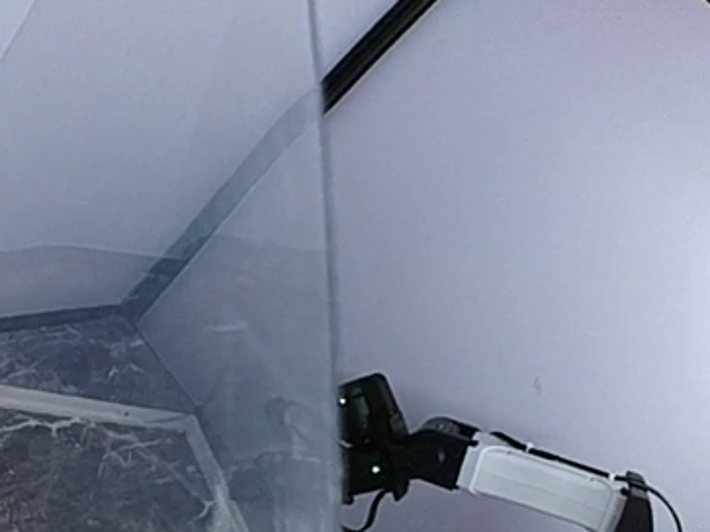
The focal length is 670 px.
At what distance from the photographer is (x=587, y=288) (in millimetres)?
865

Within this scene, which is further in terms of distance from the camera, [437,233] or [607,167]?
[437,233]

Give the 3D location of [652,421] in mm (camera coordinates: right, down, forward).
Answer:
(406, 199, 833)

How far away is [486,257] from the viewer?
0.911 meters

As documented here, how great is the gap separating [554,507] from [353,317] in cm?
42.9

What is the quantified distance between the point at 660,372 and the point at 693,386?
2.01 inches

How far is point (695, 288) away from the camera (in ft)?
2.675

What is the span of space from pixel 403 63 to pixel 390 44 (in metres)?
0.035

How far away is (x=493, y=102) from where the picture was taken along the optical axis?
2.971 feet

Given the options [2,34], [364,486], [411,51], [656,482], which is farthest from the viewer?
[411,51]

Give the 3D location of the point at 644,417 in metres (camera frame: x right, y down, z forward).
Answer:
(0.395, 0.194, 0.837)

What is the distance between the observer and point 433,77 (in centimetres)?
93.3

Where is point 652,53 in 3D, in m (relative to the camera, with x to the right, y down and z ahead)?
(0.405, -0.295, 0.829)

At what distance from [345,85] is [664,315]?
1.794 feet

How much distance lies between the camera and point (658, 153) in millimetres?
830

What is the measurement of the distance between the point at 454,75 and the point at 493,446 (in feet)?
1.710

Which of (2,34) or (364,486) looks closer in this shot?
(2,34)

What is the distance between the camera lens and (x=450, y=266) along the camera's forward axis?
3.043ft

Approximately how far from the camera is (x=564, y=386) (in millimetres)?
874

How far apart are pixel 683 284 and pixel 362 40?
55.8cm

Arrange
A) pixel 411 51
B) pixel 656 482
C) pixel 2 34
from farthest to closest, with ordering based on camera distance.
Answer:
pixel 411 51 → pixel 656 482 → pixel 2 34

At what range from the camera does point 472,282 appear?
3.009ft
